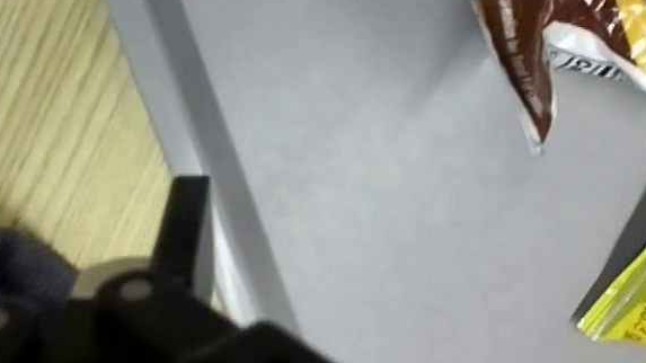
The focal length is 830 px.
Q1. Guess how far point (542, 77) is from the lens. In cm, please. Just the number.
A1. 24.8

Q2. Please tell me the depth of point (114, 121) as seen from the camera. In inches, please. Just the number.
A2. 10.3

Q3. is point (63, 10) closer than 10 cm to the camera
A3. no

